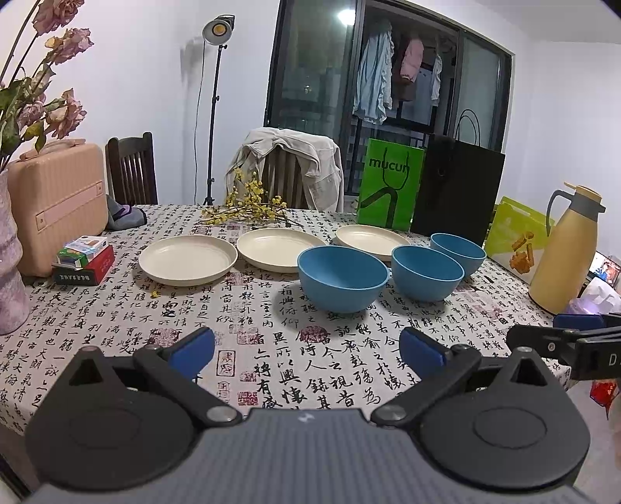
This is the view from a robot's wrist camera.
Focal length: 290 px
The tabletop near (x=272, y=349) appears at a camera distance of 0.40 m.
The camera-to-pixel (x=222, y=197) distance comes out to 2.12 m.
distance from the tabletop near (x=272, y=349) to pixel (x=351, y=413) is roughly 0.35 m
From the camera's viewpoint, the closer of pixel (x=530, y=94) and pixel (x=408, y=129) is pixel (x=530, y=94).
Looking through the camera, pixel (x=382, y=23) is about 2.27 m away.
